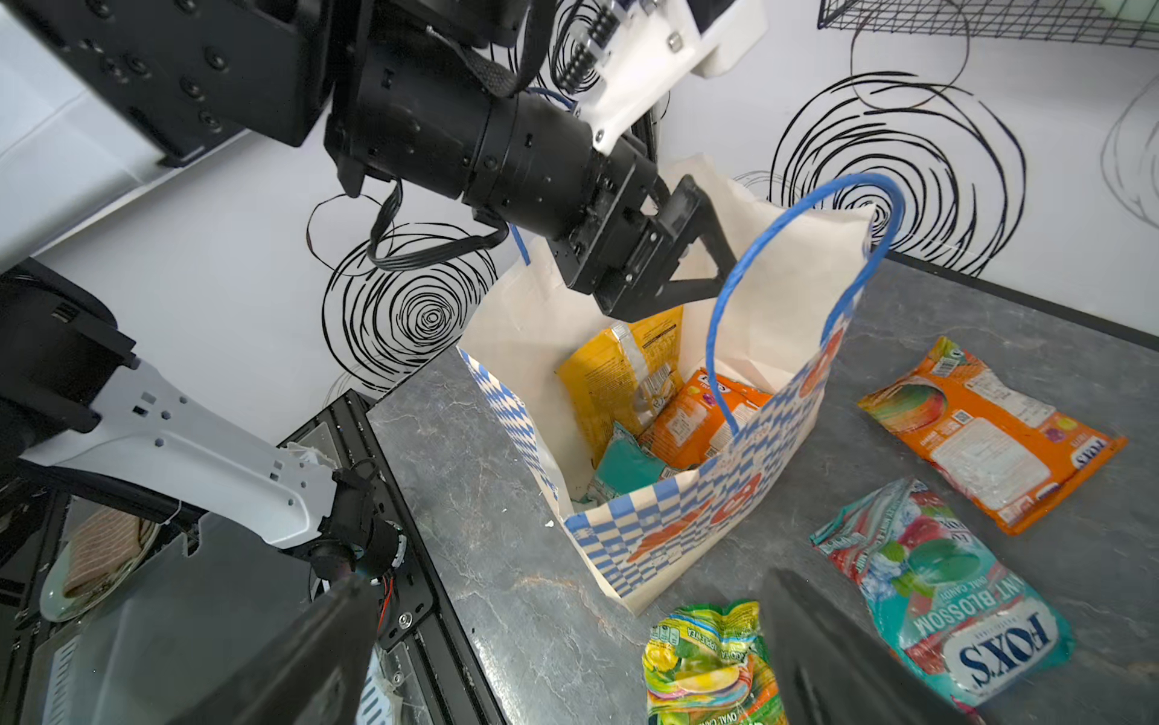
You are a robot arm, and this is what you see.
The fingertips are 36 centimetres off the table.
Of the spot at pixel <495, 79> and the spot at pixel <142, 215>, the spot at pixel <142, 215> is lower.
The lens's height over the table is 46 centimetres.
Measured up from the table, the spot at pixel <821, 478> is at 0 centimetres.
